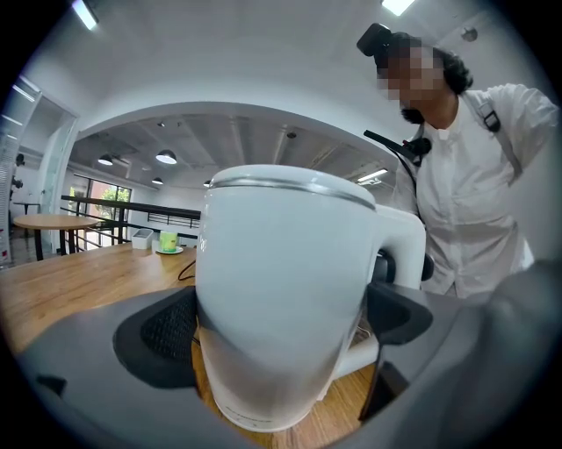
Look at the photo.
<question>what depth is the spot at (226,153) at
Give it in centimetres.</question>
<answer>485.9 cm</answer>
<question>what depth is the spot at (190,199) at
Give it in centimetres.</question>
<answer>604.3 cm</answer>
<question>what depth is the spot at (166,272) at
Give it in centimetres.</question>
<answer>37.1 cm</answer>
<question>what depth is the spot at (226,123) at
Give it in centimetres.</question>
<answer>316.0 cm</answer>
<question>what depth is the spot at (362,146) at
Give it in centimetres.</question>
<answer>147.4 cm</answer>
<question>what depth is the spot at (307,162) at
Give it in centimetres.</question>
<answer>488.1 cm</answer>
